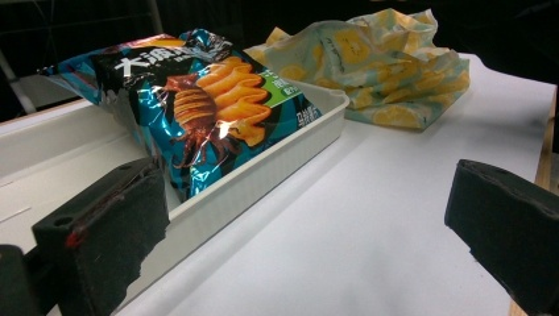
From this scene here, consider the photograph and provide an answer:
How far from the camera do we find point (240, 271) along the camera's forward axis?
0.17 metres

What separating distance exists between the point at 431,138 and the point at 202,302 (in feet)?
0.84

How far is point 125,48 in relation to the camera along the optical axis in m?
0.24

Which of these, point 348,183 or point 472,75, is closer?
point 348,183

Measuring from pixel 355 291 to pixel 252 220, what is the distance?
0.08 metres

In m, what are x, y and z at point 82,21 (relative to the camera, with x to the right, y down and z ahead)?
(-0.983, -0.682, 1.414)

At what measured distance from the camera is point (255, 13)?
51.36 inches

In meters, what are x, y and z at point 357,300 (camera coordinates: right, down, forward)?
(0.042, 0.076, 0.152)

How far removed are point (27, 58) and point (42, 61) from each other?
61 mm

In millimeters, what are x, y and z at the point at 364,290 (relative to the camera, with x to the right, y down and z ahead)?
(47, 73, 157)

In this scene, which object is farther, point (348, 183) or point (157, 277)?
point (348, 183)

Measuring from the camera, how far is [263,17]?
1.27 metres

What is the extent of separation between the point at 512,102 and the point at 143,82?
41.5cm

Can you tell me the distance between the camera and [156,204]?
0.271 ft

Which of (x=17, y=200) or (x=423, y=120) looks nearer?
(x=17, y=200)

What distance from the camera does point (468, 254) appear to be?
17.3cm

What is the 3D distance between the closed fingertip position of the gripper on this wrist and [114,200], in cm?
6.8

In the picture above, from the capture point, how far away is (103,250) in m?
0.06

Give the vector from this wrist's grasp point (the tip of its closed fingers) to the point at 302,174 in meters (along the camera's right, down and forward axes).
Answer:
(0.010, 0.006, 0.132)

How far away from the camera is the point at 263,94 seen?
228mm

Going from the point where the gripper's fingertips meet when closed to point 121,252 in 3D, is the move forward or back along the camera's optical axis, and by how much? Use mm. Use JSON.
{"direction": "back", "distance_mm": 46}

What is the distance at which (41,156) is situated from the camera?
0.26m

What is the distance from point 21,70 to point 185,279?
5.625 ft

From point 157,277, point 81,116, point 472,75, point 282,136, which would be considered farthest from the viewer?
point 472,75

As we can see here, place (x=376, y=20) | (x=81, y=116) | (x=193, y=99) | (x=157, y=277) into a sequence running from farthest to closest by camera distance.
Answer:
(x=376, y=20) → (x=81, y=116) → (x=193, y=99) → (x=157, y=277)

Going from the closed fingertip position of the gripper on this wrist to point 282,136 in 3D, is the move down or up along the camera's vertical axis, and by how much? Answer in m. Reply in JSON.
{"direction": "up", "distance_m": 0.025}

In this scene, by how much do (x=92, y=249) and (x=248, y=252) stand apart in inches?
5.15
